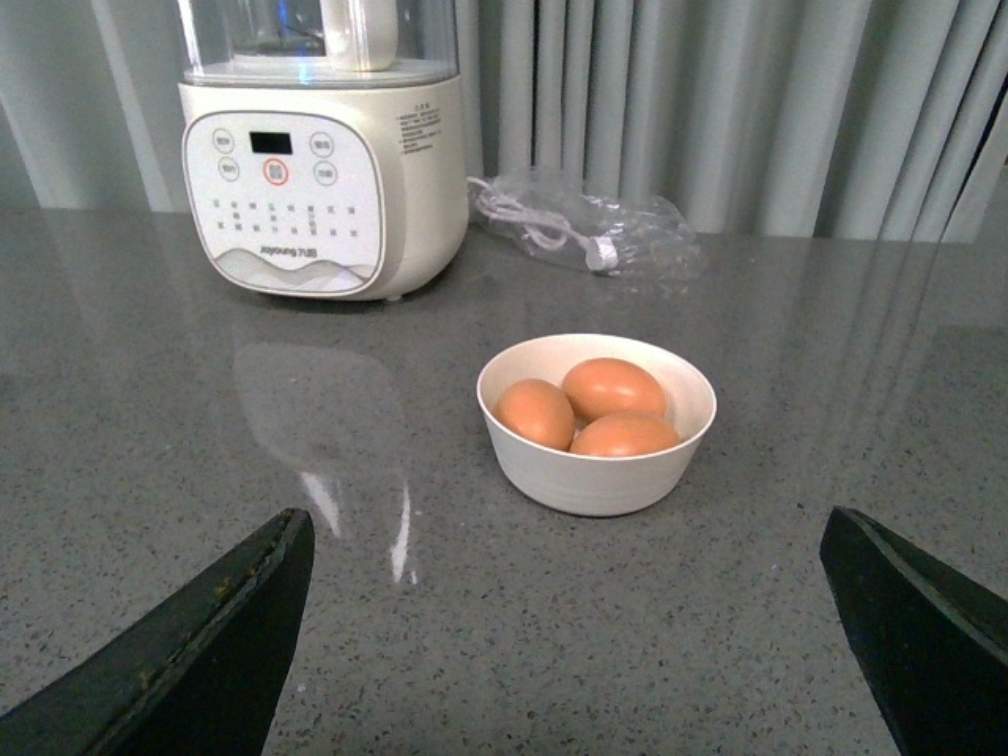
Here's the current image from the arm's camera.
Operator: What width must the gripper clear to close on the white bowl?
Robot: The white bowl: about 4.2 inches.
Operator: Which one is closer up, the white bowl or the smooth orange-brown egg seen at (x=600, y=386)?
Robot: The white bowl is nearer the lens.
